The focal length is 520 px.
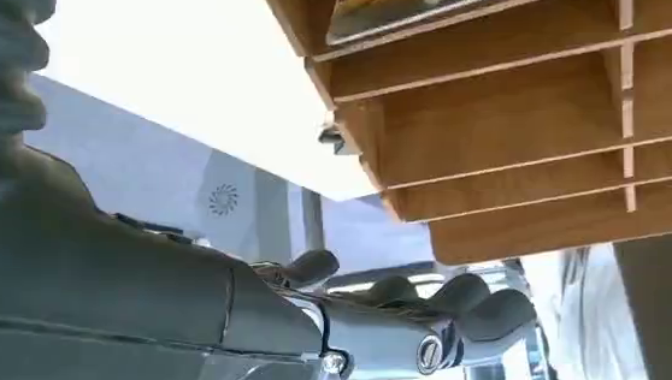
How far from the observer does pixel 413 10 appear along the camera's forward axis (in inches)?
4.33

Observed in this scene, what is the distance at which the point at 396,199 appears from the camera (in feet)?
0.77

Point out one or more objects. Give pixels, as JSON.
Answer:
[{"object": "rack", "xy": [608, 93]}]

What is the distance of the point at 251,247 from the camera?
143.0 centimetres

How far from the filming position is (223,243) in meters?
1.47
